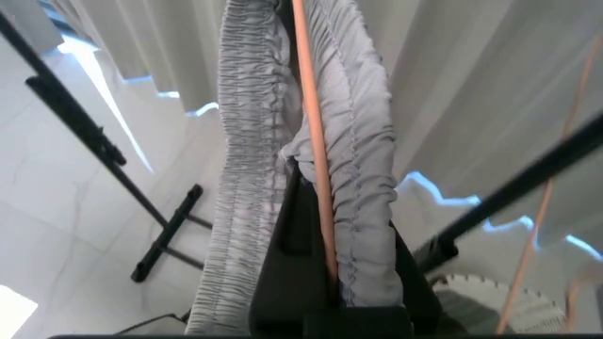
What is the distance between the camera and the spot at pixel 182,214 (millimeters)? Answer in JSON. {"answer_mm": 1160}
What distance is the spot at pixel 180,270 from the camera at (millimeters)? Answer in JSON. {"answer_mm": 1070}
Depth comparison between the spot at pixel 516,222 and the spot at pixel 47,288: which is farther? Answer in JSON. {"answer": "spot at pixel 516,222"}
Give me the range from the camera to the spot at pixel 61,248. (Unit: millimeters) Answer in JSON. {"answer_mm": 1086}
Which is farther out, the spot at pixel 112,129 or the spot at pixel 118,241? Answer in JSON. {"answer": "spot at pixel 112,129"}
